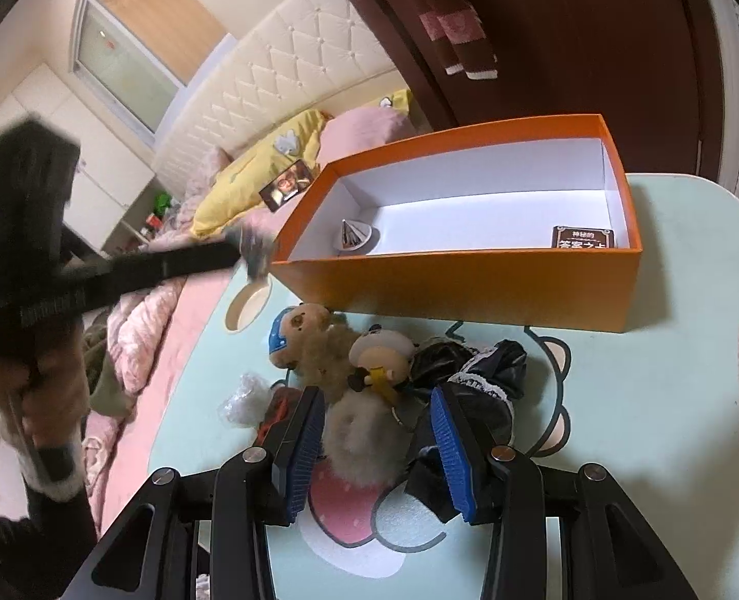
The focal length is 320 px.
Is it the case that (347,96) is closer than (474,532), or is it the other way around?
(474,532)

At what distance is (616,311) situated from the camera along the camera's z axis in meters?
0.12

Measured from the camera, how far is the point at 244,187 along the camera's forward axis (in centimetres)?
80.9

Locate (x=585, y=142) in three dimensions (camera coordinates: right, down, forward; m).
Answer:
(0.138, -0.105, 0.150)

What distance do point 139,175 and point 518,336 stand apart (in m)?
2.18

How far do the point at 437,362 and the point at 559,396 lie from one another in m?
0.07

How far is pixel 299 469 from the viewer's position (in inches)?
2.95

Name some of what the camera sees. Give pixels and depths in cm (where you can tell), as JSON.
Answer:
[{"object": "orange box", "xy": [455, 292], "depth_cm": 16.1}, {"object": "small dark book", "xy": [583, 237], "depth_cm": 15.0}, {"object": "small doll", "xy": [383, 359], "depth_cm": 16.3}, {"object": "brown bear plush", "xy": [308, 343], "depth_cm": 20.2}, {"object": "pale green table", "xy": [686, 282]}, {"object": "fluffy beige pompom", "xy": [365, 441], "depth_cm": 14.4}]

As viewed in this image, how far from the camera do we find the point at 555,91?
0.50 m

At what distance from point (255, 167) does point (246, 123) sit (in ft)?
1.46

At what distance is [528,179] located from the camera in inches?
7.99

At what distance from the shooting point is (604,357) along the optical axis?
12.7cm

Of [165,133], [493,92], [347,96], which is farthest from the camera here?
[165,133]

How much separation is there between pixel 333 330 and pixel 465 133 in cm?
16.6

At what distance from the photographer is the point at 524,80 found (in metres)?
0.52

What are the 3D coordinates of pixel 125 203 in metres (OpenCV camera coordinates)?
(-1.496, -0.606, 1.441)

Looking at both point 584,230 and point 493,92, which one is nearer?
point 584,230

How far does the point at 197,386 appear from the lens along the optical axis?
31.3 centimetres
